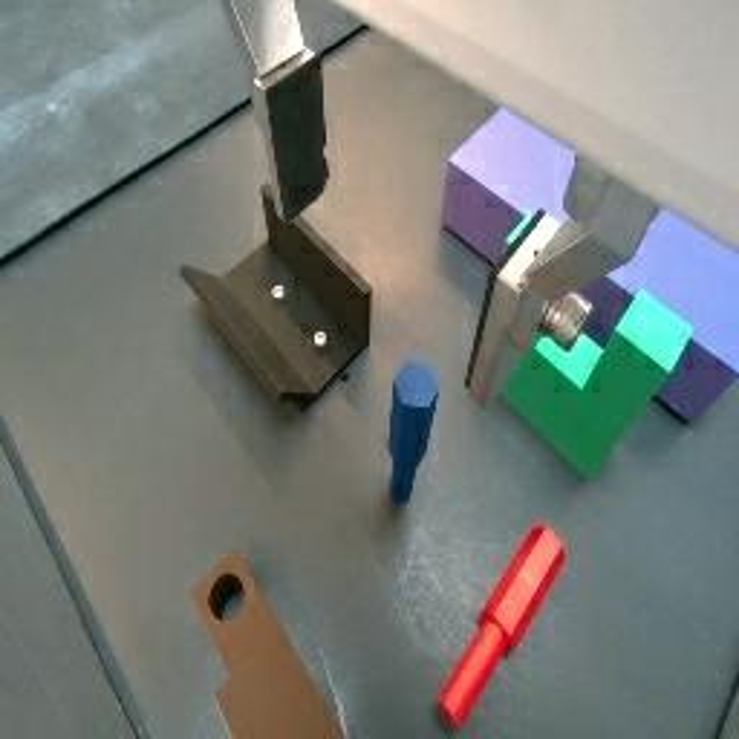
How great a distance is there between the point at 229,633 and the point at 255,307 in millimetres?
190

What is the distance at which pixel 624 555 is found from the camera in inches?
11.13

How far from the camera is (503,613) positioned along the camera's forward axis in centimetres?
24.9

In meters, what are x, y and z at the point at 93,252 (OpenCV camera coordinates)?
(-0.236, -0.077, 0.395)

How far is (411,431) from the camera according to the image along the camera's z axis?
23.0cm

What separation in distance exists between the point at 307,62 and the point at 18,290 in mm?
376

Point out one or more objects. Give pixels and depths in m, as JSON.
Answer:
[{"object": "blue peg", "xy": [411, 428], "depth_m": 0.228}, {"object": "red peg", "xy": [506, 624], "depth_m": 0.246}]

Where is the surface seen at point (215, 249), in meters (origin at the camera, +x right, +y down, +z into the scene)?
(-0.129, -0.079, 0.397)

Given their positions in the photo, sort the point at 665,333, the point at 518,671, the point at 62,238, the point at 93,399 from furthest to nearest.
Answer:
the point at 62,238 > the point at 93,399 > the point at 518,671 > the point at 665,333

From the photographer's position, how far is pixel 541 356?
11.20 inches

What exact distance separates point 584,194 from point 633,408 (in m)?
0.194

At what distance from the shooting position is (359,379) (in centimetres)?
33.9

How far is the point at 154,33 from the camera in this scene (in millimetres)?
441

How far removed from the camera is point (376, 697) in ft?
0.819

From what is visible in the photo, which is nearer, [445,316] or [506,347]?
[506,347]

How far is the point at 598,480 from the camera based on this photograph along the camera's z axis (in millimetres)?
304

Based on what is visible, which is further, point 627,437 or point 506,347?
point 627,437

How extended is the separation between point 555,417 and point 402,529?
4.59 inches
